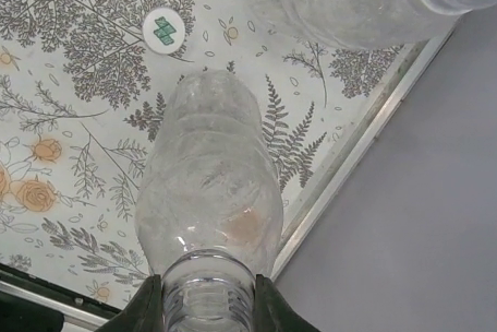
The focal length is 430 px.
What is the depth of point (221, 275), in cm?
13.3
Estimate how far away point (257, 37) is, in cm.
30.7
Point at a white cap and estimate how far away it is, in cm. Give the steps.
Pixel: (164, 26)
Opposite edges: (143, 31), (184, 31)
Apparent size = 184 - 143 = 41 px
True size: about 2.8 cm
Distance = focal length * true size / apparent size = 430 * 2.8 / 41 = 29.4 cm
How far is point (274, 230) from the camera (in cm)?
16.3
